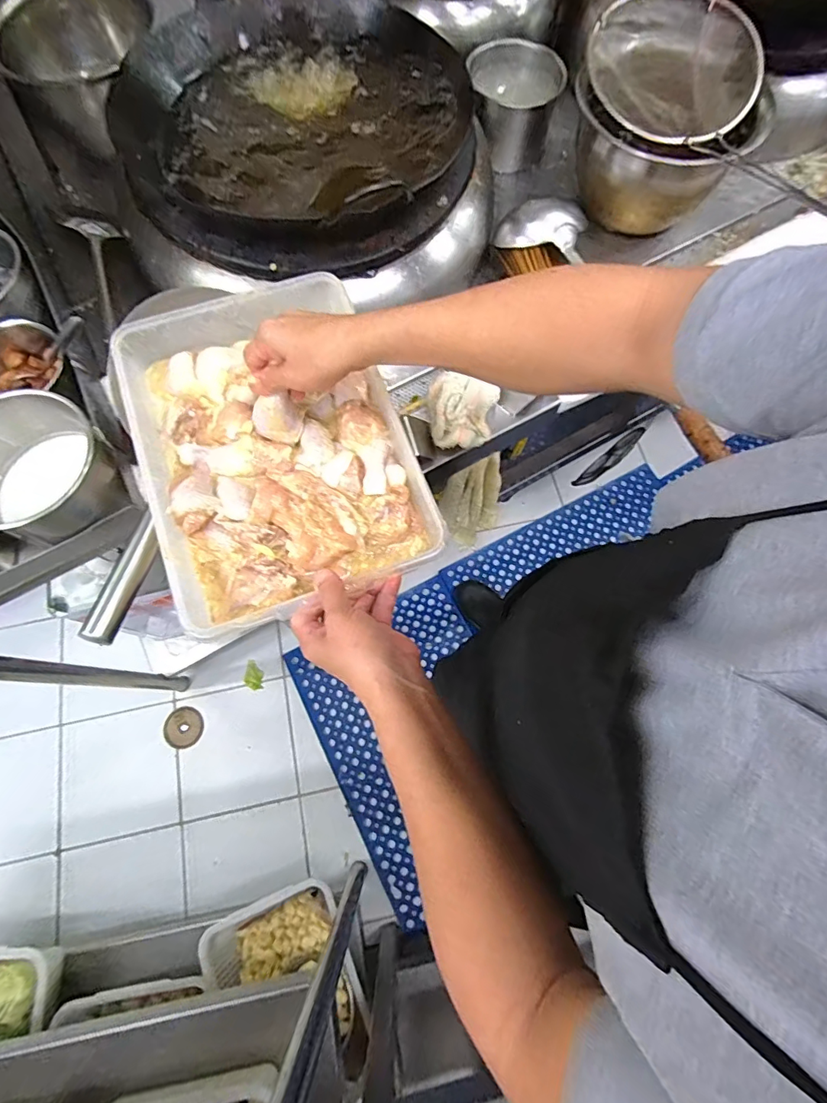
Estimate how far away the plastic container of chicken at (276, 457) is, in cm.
50.3
